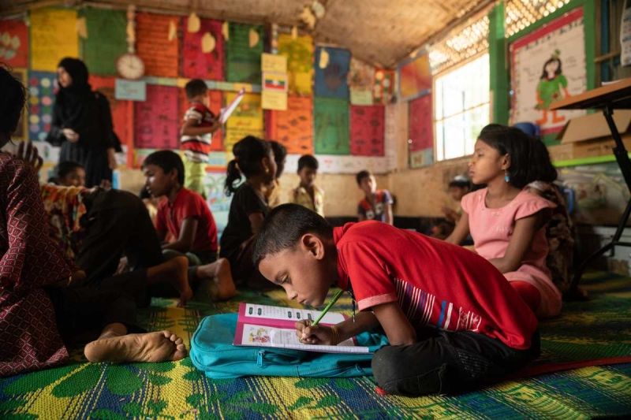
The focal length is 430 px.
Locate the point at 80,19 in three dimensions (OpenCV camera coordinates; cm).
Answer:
(-273, -222, 505)

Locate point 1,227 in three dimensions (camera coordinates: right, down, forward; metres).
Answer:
(-0.87, 0.05, 1.20)

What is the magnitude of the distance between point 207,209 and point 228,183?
0.25m

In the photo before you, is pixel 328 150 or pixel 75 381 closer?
pixel 75 381

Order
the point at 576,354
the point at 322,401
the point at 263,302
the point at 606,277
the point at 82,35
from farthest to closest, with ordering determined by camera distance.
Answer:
the point at 82,35 → the point at 606,277 → the point at 263,302 → the point at 576,354 → the point at 322,401

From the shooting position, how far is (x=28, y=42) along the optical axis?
16.1ft

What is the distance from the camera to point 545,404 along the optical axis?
951 mm

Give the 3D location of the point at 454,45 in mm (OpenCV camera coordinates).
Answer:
(1546, -1830, 4828)

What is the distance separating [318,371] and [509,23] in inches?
162

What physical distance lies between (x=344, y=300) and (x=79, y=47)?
4.72 m

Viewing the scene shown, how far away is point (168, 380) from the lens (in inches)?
43.5

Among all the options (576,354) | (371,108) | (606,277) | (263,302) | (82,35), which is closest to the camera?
(576,354)

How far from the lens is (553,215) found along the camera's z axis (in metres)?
2.00

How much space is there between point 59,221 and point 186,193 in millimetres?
699

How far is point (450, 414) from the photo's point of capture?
3.02 ft

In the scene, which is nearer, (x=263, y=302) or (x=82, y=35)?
(x=263, y=302)

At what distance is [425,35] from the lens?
5203 mm

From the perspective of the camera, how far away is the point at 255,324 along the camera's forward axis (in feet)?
4.22

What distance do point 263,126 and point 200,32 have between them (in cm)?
138

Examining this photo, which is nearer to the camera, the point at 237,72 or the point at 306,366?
the point at 306,366

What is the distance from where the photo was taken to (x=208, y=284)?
218 cm

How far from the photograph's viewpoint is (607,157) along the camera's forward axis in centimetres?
288

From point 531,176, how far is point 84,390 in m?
1.63
